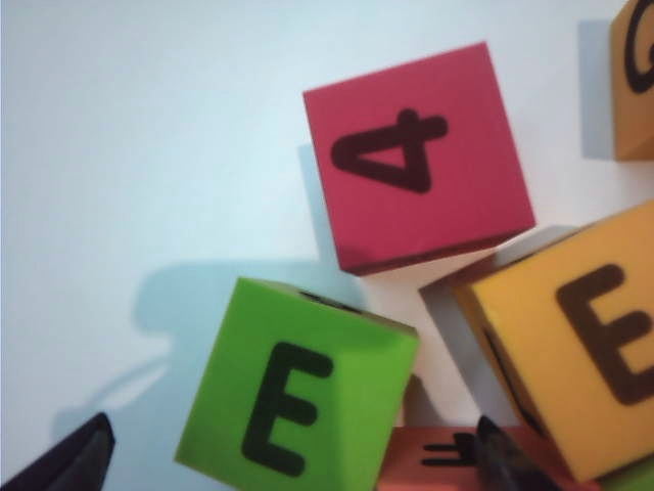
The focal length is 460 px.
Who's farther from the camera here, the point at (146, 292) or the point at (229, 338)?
point at (146, 292)

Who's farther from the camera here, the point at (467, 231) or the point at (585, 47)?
point at (585, 47)

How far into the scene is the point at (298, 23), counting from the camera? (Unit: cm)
18.6

